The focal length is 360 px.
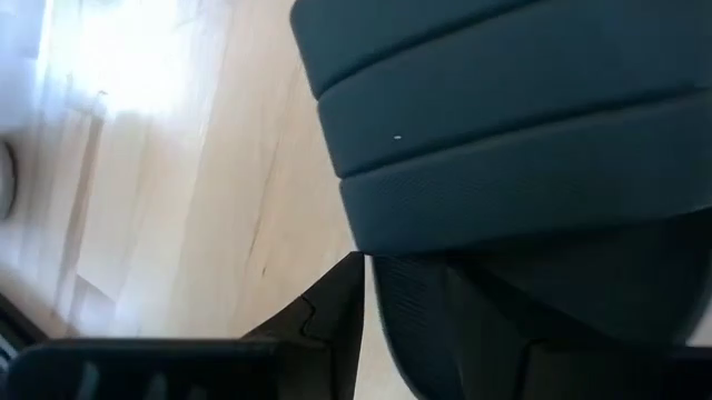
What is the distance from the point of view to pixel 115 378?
3.5 cm

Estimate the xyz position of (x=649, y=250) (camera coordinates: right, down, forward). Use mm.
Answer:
(73, 12, 90)

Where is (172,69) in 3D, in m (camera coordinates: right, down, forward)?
(-0.103, -0.075, 0.197)

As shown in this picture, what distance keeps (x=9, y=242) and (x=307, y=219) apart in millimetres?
258

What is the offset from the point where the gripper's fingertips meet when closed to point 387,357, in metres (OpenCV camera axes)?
(0.001, 0.044, 0.038)

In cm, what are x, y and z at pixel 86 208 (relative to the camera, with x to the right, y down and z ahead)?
(-17.5, 0.3, 22.9)

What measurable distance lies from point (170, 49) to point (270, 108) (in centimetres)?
7.9

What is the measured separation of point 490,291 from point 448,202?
22 mm

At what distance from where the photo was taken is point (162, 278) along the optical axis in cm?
20.0

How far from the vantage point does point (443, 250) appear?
9.0 centimetres

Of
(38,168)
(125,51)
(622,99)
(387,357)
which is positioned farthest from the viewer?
(38,168)

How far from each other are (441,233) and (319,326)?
0.132 feet

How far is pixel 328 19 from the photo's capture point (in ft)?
0.305

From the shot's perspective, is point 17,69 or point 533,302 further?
point 17,69

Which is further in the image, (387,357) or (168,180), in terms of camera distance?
(168,180)

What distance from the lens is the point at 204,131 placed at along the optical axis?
18.8cm

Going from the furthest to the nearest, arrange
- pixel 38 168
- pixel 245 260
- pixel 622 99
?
pixel 38 168 → pixel 245 260 → pixel 622 99

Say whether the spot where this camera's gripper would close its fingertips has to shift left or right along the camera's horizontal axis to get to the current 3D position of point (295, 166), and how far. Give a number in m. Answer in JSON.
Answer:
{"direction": "left", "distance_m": 0.039}

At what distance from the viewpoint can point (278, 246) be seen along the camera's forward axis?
0.555 ft

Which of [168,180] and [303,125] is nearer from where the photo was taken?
[303,125]

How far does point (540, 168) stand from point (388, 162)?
35 millimetres

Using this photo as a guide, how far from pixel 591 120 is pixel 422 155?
3.6 centimetres

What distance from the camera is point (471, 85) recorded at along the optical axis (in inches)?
3.14

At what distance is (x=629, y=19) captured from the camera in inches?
2.79

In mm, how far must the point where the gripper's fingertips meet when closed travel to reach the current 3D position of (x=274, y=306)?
84

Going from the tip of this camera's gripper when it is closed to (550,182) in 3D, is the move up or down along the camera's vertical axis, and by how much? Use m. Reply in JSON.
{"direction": "up", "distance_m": 0.024}

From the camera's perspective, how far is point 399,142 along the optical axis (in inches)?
3.50
